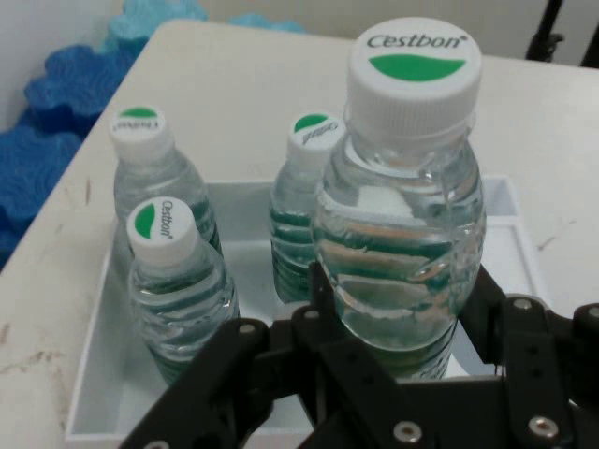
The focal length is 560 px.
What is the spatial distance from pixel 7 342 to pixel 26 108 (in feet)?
1.178

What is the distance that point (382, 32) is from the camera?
13.4 cm

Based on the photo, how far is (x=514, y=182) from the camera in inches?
21.32

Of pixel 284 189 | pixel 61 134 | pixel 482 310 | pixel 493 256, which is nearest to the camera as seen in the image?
pixel 482 310

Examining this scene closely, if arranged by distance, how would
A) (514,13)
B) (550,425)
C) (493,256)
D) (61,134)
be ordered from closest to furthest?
(550,425), (493,256), (61,134), (514,13)

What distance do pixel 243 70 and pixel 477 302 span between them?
1.807 ft

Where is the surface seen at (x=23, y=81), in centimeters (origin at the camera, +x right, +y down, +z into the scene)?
(-33.8, -17.4, 70.0)

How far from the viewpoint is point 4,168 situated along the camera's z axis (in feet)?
1.942

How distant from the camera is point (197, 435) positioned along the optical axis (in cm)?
10.4

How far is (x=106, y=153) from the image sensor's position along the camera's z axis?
1.875 ft

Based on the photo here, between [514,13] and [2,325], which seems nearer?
[2,325]

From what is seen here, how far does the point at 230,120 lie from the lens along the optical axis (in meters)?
0.607

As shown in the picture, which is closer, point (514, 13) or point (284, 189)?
point (284, 189)

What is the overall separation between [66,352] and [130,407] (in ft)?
0.242

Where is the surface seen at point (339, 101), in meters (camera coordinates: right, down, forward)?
(0.043, -0.136, 0.626)

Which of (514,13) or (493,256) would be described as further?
(514,13)

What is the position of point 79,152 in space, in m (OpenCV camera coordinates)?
(-0.221, -0.071, 0.572)

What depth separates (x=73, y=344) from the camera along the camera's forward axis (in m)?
0.442

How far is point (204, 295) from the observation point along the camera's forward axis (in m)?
0.300

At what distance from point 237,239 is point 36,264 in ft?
0.562

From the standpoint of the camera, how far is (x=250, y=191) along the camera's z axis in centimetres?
44.4

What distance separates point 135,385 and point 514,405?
364mm

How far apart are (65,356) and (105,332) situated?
0.262 feet
